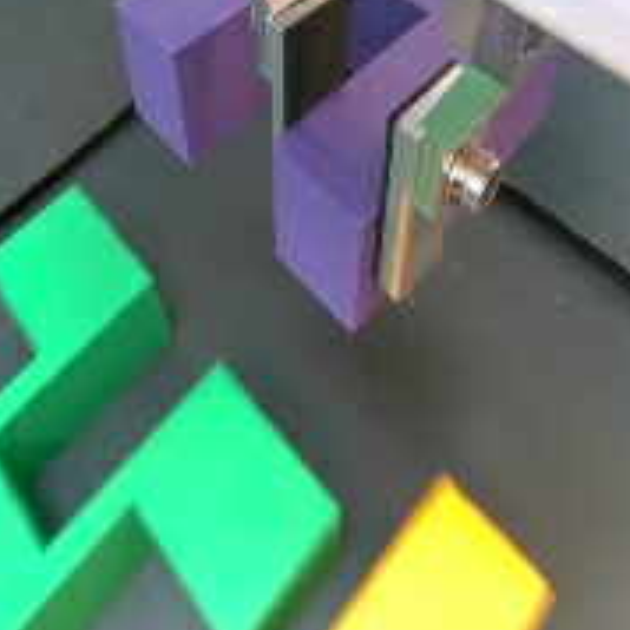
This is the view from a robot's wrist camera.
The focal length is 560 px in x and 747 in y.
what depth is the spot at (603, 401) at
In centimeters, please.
21.5 centimeters
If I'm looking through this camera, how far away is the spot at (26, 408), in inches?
7.7 inches
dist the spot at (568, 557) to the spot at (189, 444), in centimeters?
13.4 centimeters
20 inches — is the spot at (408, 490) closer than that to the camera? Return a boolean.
True
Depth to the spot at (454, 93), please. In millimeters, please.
122 millimeters
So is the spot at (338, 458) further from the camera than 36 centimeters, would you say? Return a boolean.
False
